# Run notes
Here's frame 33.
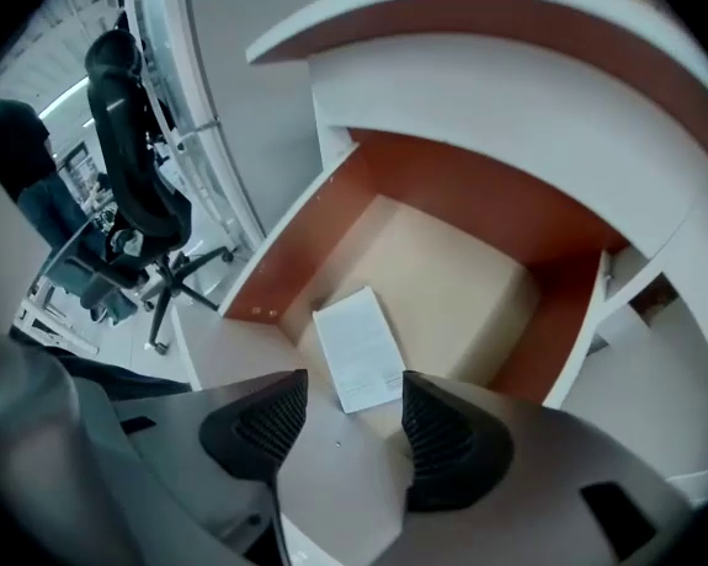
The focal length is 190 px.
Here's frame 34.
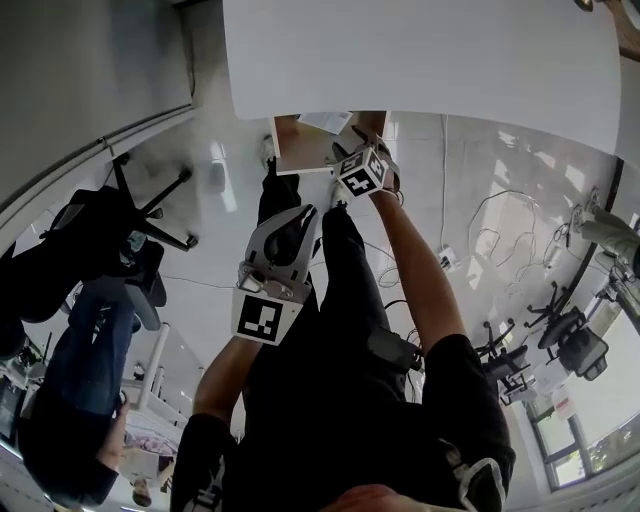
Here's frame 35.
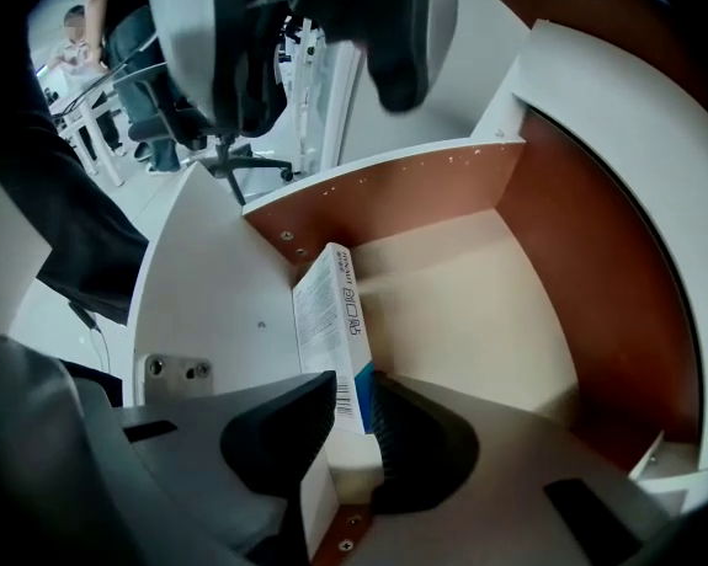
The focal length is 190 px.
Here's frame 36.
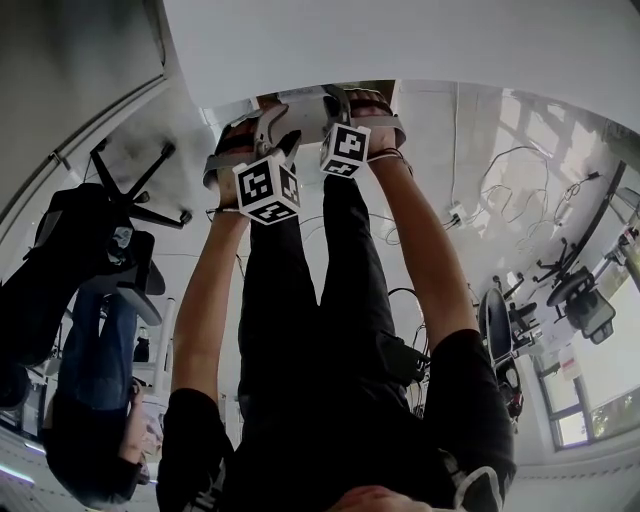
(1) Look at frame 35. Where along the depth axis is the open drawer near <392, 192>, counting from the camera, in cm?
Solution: 15.2
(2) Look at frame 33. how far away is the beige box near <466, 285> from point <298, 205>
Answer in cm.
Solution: 23.5
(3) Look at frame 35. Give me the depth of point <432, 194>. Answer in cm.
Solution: 16.0
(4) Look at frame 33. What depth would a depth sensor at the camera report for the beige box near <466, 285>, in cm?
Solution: 22.1
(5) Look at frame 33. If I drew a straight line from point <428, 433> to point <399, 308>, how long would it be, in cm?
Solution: 18.1
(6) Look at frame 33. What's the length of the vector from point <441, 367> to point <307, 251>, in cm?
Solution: 23.3
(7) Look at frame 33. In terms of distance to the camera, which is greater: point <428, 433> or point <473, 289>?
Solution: point <473, 289>
